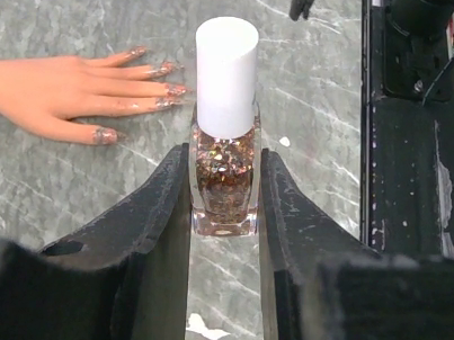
The white cap @ <227, 35> width? Tell me briefly.
Answer:
1.4 centimetres or so.
The glitter bottle @ <223, 140> width? Tell me briefly.
Answer:
1.9 centimetres or so.
From end to end, how long is the white cap @ <227, 35>? Tell me briefly.
Answer:
Around 3.2 centimetres long.
Can you tell how far the white cap @ <227, 35> is from the camera? Answer in a sentence.
Answer:
It's roughly 12.0 centimetres from the lens.
how far away is the glitter bottle @ <223, 140> from the white cap @ <227, 35>
Tell me briefly.
Answer:
Looks like 3.0 centimetres.
